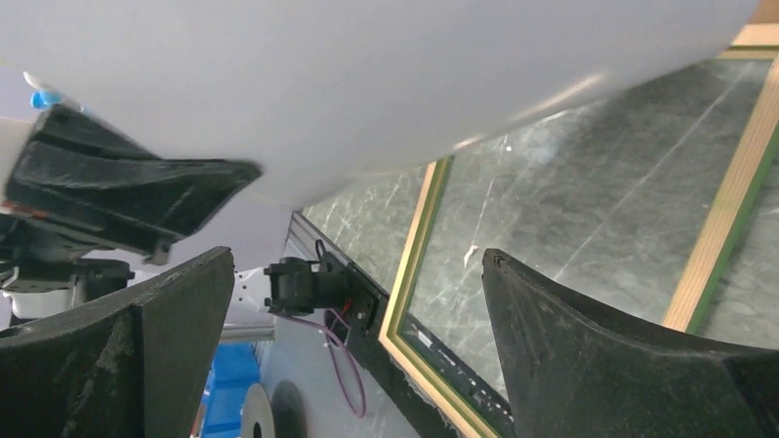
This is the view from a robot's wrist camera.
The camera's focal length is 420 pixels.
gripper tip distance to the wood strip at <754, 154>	30.2cm
